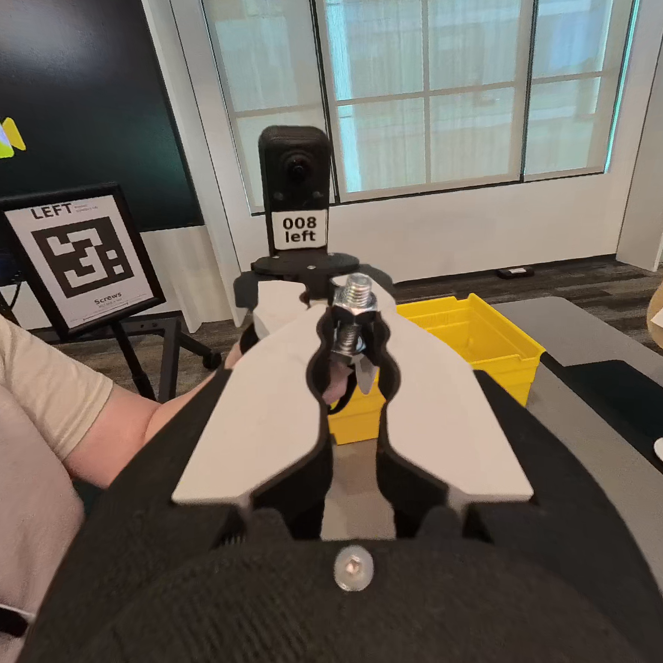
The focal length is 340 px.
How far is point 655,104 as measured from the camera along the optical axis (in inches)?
93.38

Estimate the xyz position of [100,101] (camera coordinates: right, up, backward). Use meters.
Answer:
(-0.768, 0.777, -1.229)

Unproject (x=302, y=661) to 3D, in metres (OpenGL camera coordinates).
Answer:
(-0.003, -0.040, -0.043)

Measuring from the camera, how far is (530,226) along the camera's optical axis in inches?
111.38

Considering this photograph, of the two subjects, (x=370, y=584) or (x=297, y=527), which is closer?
(x=370, y=584)

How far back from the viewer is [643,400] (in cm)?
43.8

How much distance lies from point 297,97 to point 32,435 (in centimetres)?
282.6

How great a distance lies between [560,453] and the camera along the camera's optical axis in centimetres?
6.8

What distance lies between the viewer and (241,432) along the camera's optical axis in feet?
0.26

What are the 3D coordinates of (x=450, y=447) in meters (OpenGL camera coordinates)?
(0.026, -0.025, -0.071)

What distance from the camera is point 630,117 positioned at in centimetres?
247.3

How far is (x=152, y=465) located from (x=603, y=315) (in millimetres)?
2706

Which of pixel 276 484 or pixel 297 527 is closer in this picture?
pixel 276 484

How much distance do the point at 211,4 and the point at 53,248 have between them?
2.48 meters

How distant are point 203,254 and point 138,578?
2865mm

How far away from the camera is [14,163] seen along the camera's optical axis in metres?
1.32

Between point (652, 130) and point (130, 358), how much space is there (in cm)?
370.5

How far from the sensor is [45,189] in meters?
1.35

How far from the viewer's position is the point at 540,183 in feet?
8.81

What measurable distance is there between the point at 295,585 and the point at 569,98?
11.698ft
